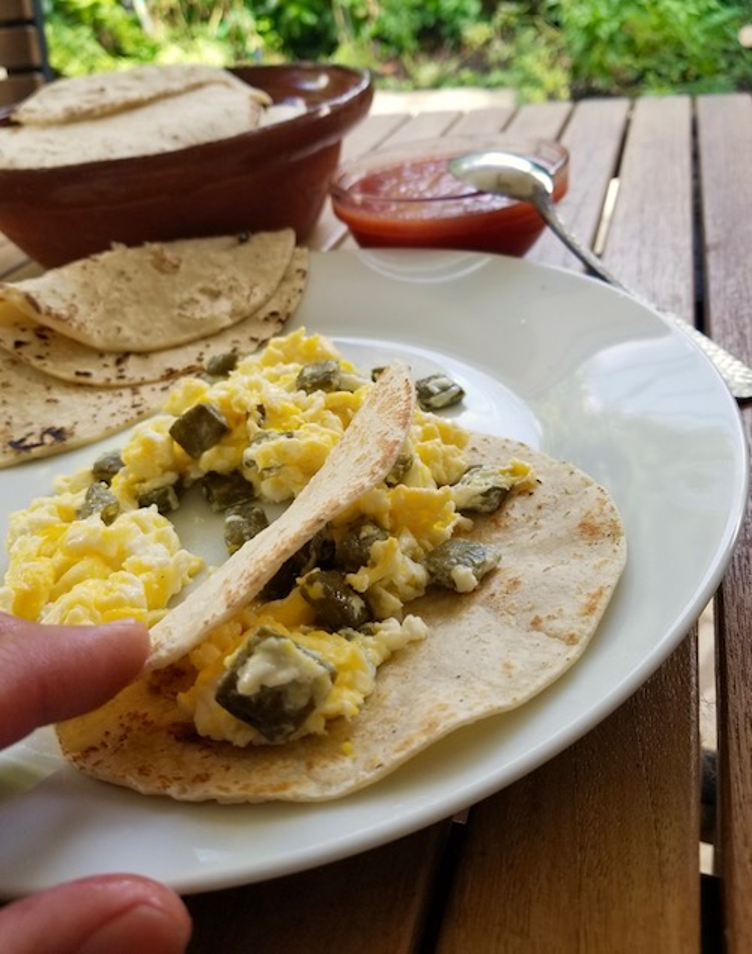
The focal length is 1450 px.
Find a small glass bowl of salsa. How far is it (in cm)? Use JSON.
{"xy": [439, 197], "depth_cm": 59.7}
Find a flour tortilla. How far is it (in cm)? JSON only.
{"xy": [415, 680], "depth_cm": 37.5}
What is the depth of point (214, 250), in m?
0.61
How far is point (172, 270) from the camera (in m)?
0.59
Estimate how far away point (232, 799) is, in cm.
34.2
